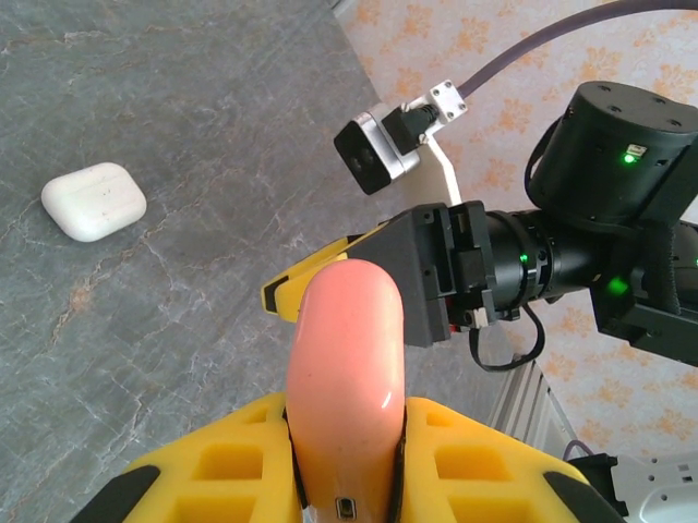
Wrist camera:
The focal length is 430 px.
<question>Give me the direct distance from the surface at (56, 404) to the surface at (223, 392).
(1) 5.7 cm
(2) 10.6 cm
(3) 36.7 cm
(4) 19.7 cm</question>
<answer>(2) 10.6 cm</answer>
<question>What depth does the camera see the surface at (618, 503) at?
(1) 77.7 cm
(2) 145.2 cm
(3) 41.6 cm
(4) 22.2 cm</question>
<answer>(3) 41.6 cm</answer>
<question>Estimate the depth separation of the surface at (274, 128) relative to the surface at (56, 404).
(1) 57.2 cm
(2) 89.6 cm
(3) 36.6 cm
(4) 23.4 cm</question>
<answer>(4) 23.4 cm</answer>
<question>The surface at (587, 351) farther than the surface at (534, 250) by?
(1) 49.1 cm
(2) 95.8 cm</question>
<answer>(1) 49.1 cm</answer>
